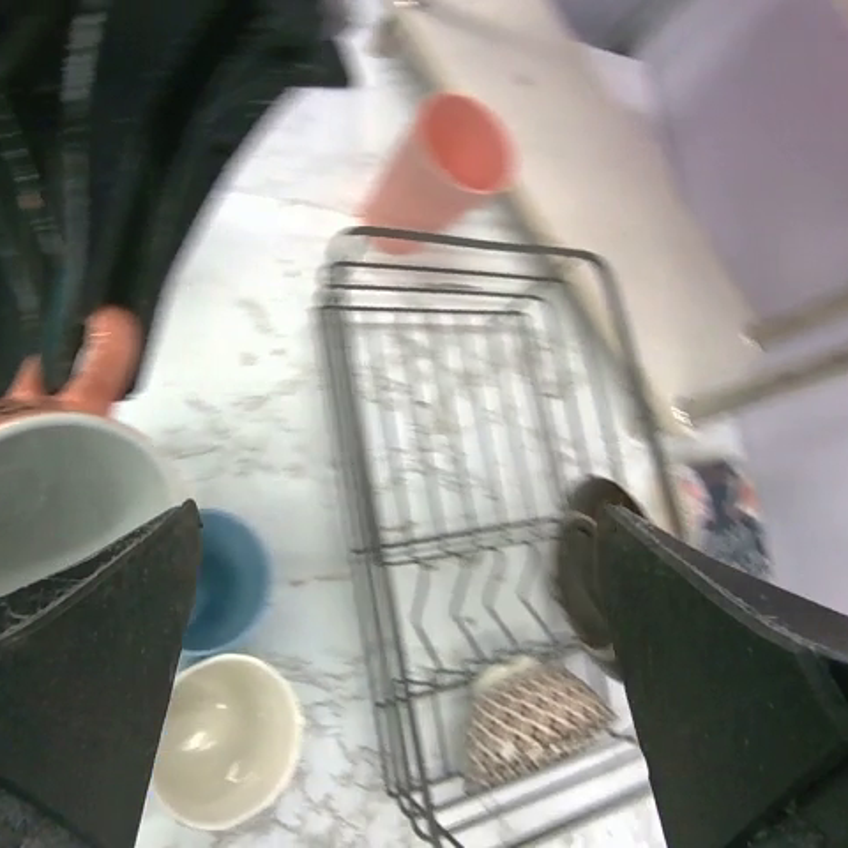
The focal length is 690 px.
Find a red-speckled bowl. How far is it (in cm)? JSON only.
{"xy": [532, 716], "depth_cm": 43.3}
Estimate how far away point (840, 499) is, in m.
0.693
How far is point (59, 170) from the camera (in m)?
0.182
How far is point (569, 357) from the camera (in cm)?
68.7
